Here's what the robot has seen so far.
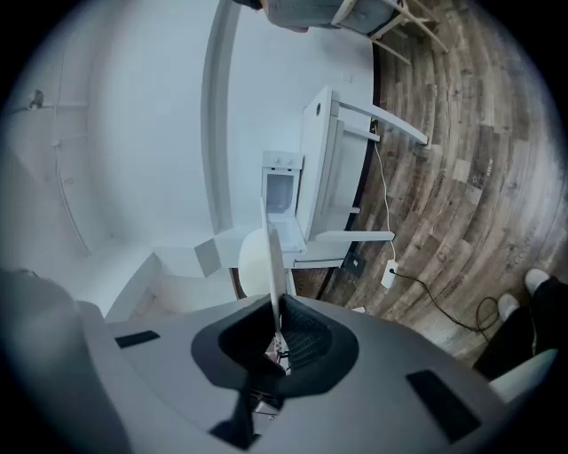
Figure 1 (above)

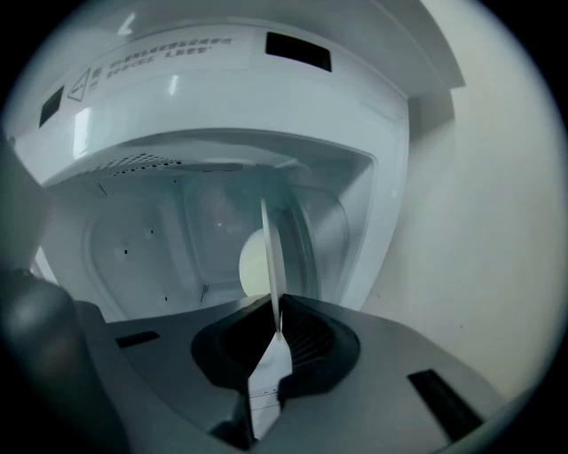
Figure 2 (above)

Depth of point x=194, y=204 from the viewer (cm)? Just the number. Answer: 23.8
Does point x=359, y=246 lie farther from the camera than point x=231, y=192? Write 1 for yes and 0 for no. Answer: 0
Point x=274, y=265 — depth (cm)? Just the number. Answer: 10.2
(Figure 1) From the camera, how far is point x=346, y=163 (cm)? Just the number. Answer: 110.2
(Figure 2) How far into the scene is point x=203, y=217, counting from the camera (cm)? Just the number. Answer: 25.4
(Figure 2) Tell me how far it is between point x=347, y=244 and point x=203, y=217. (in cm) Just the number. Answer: 27.2
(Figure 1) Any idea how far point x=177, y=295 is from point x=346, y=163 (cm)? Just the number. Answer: 288.8
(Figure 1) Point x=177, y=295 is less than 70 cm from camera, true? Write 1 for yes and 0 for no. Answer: 0
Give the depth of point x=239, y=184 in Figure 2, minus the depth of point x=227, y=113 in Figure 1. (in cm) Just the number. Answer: -57.6
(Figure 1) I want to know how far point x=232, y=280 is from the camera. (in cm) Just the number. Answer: 155.6
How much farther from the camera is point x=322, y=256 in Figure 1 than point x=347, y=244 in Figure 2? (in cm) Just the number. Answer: 125.8
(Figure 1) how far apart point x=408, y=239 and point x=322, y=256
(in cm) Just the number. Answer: 79.4
